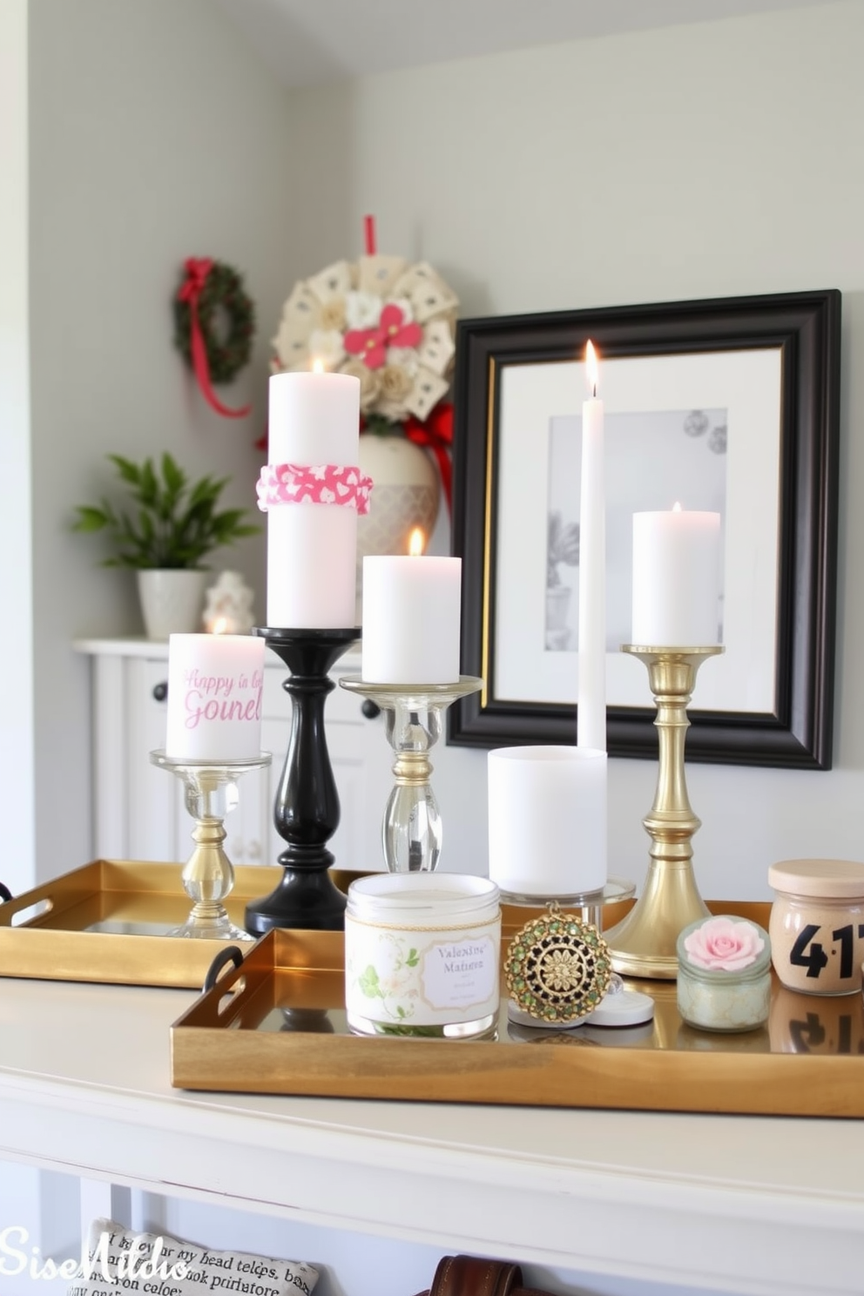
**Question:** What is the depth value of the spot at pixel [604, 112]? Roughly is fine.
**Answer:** 2.3 meters

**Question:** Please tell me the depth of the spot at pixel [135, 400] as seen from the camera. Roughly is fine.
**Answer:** 2.3 meters

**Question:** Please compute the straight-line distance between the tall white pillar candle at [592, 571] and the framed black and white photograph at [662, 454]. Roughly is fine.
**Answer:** 1.0 meters

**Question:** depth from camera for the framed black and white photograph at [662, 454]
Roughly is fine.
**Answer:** 2.1 meters

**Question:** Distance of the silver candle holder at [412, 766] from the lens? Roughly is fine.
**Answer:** 1.2 meters

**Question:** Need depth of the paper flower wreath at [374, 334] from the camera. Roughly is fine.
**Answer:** 2.3 meters

